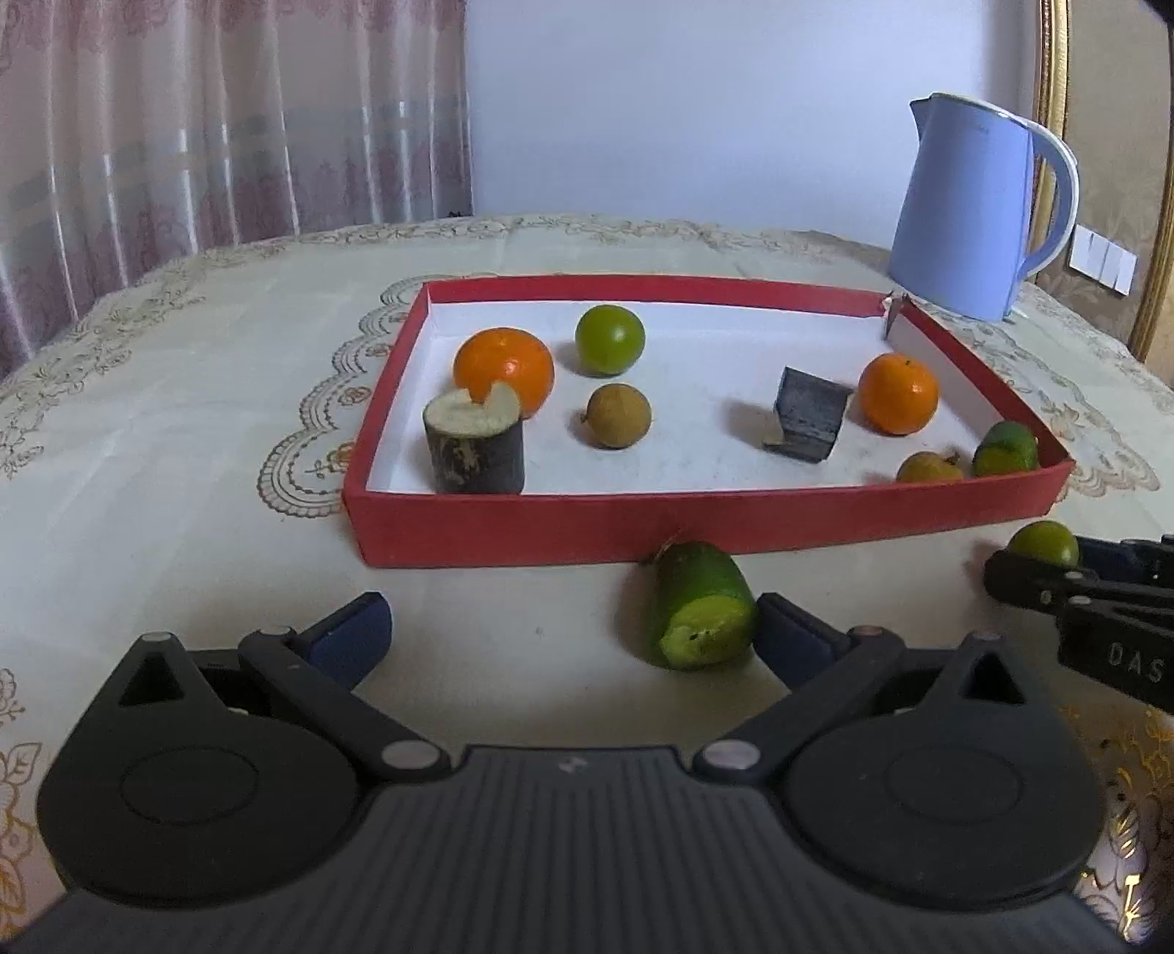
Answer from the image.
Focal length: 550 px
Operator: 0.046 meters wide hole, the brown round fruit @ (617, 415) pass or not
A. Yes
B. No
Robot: A
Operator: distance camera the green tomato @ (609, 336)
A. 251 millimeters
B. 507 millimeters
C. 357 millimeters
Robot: A
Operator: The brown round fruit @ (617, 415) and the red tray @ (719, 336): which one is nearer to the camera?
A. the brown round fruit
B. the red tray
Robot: A
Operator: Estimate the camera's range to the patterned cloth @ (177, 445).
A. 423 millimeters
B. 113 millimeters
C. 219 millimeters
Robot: C
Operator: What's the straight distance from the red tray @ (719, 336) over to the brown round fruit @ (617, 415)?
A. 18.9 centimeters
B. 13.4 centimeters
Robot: B
